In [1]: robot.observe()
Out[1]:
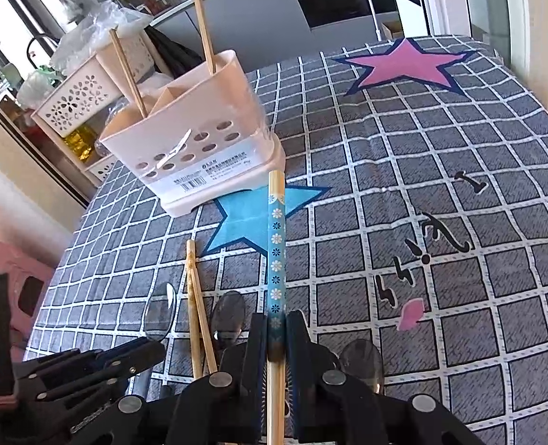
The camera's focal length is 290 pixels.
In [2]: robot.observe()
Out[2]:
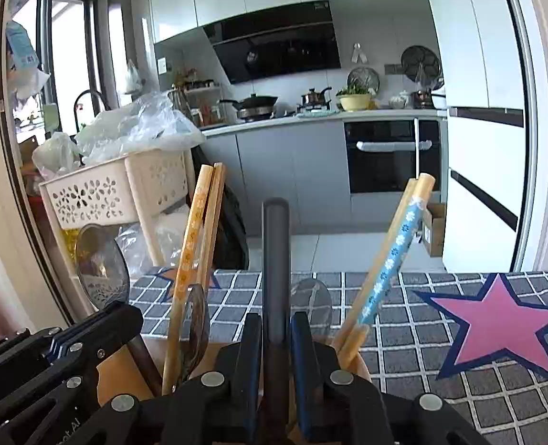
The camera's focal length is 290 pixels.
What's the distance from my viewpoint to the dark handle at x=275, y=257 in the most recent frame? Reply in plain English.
About 12.0 cm.
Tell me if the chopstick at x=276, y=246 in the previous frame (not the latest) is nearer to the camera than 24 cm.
Yes.
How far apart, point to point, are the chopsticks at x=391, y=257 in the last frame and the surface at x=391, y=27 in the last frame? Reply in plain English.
Best guess: 239.5 cm.
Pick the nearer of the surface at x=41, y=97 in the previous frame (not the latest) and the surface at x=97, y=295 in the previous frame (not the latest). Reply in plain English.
the surface at x=97, y=295 in the previous frame (not the latest)
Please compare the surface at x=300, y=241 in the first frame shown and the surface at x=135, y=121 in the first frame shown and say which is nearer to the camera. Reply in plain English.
The surface at x=300, y=241 in the first frame shown, by the look of it.
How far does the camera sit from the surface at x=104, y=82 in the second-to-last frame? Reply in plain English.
The camera is 62.0 cm from the surface at x=104, y=82 in the second-to-last frame.
